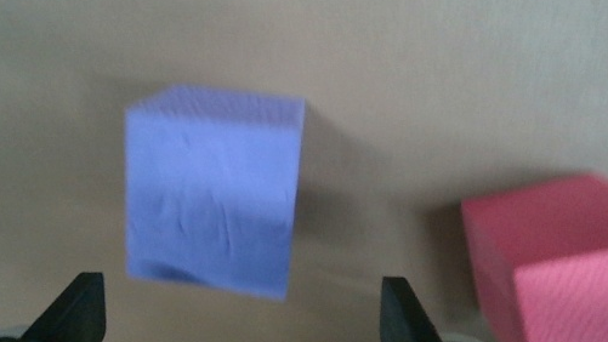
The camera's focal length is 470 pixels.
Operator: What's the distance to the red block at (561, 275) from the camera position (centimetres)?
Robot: 16
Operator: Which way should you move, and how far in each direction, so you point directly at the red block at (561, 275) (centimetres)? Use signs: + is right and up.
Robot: (11, 1)
